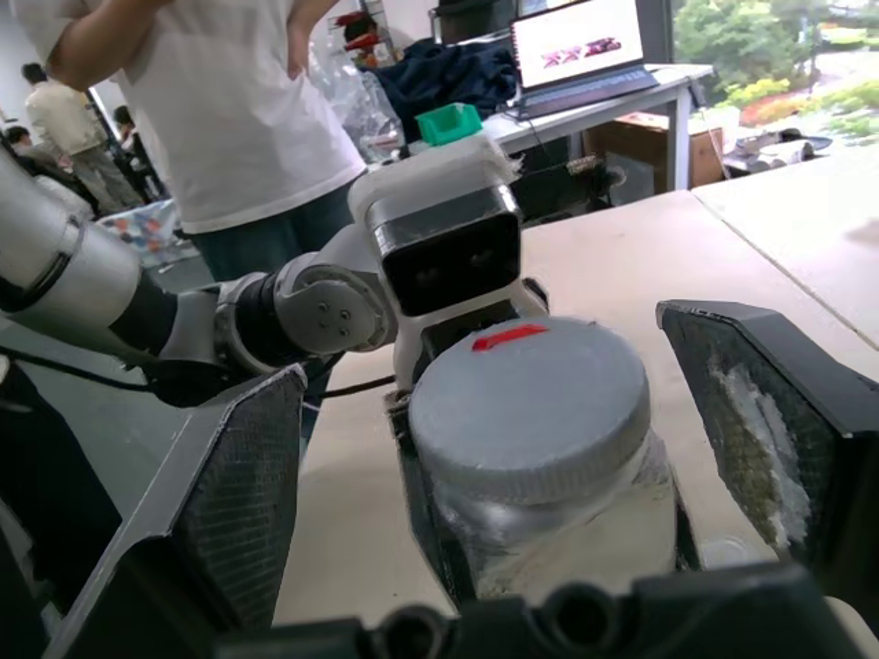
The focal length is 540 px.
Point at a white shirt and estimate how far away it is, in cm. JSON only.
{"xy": [252, 144], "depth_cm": 106.1}
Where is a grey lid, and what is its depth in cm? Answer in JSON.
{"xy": [529, 419], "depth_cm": 9.0}
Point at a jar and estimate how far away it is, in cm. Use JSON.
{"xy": [544, 460], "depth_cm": 8.2}
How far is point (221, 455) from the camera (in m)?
0.071
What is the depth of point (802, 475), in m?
0.064
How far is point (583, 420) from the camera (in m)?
0.088
